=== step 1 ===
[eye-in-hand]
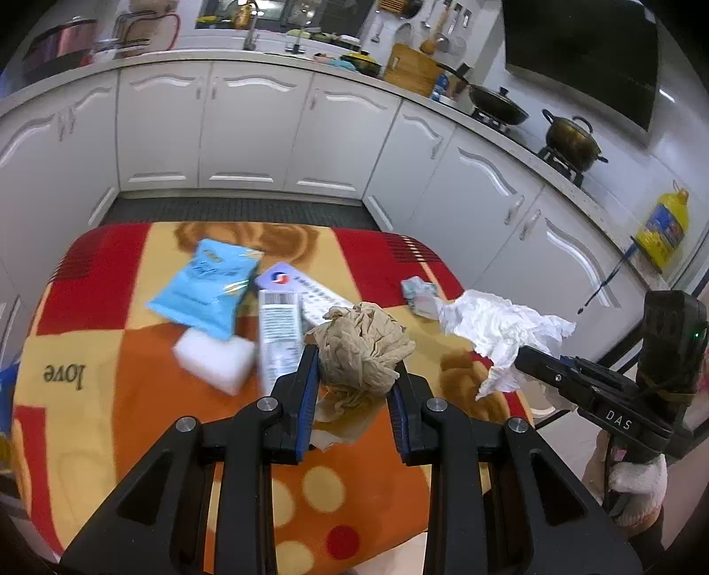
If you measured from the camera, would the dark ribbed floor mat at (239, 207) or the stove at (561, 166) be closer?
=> the stove
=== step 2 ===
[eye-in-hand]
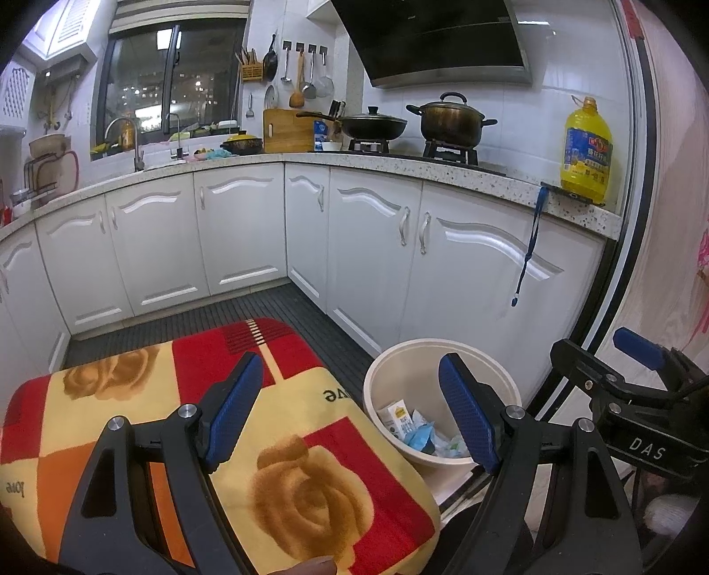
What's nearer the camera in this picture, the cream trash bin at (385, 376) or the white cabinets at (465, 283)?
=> the cream trash bin
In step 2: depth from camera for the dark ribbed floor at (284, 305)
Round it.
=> 54 in
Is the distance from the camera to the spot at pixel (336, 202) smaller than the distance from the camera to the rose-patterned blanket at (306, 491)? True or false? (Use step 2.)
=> false
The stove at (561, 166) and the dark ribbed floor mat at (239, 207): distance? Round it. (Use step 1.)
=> 56 in
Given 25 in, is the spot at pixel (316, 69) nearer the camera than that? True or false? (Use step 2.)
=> false
